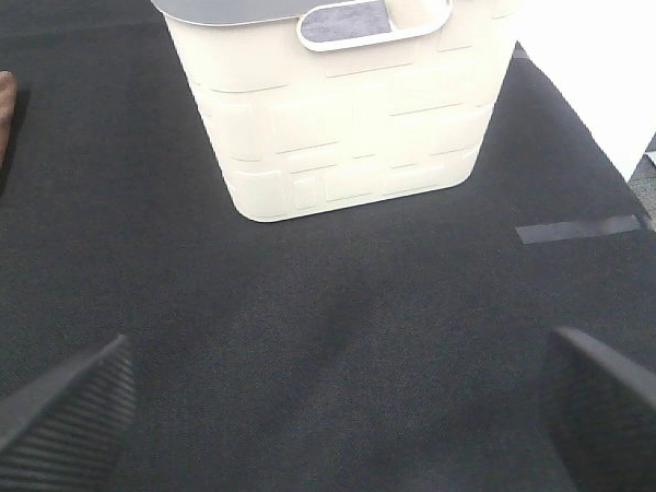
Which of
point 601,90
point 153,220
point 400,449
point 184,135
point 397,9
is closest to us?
point 400,449

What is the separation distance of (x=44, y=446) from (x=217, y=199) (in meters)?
0.42

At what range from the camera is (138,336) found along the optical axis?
410 millimetres

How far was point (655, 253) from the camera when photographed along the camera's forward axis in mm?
446

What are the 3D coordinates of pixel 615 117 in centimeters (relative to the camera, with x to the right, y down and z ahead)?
(46.1, -20.6, 87.5)

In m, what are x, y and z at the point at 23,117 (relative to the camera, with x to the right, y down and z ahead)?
(-0.313, -0.132, 0.568)

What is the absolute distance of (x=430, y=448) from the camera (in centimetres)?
35.6

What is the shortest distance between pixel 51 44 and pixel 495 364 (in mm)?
608

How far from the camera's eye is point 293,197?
0.45 m

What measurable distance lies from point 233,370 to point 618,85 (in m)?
0.74

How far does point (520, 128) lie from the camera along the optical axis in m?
0.54

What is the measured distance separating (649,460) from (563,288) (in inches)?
14.69

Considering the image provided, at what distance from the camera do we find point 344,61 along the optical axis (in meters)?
0.35

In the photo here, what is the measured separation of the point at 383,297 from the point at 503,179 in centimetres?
17.3

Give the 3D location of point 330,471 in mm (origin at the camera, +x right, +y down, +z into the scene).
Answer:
(2, 141, 349)

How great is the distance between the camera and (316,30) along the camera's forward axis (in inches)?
25.32

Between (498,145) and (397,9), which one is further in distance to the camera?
(397,9)

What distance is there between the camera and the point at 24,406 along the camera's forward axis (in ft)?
0.27

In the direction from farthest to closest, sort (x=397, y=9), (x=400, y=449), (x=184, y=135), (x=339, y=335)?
1. (x=397, y=9)
2. (x=184, y=135)
3. (x=339, y=335)
4. (x=400, y=449)

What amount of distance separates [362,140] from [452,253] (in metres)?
0.12

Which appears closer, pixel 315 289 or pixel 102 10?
pixel 315 289

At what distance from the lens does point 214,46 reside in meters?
0.32

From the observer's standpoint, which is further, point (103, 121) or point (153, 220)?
point (103, 121)
